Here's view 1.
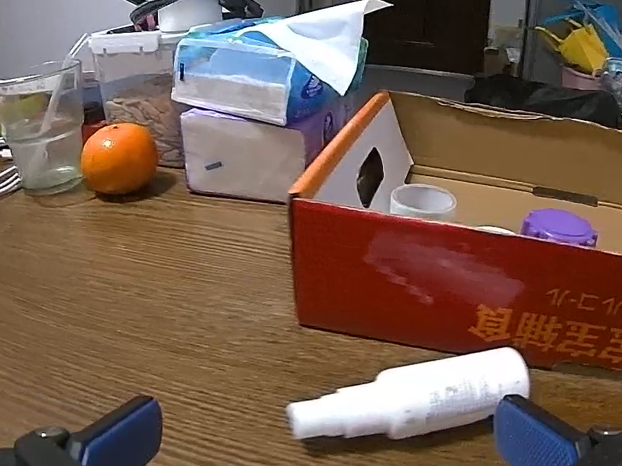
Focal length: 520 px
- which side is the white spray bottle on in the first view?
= right
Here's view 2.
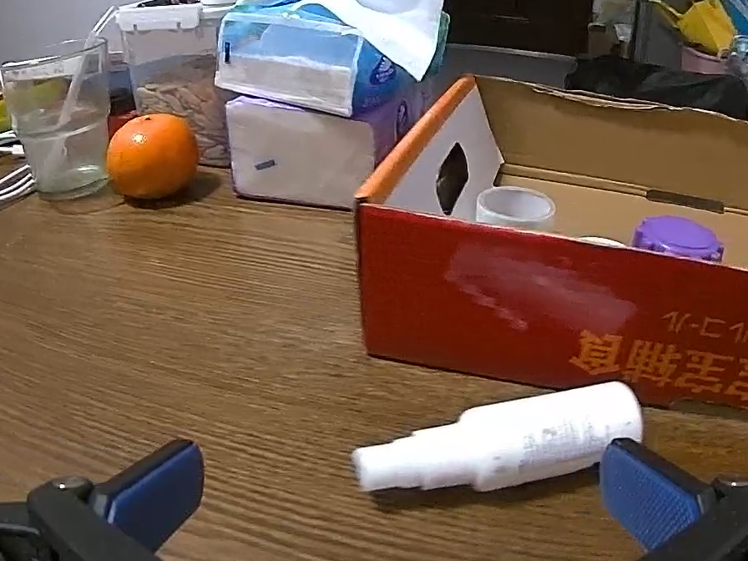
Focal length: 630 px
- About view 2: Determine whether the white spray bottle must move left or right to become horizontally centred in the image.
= left
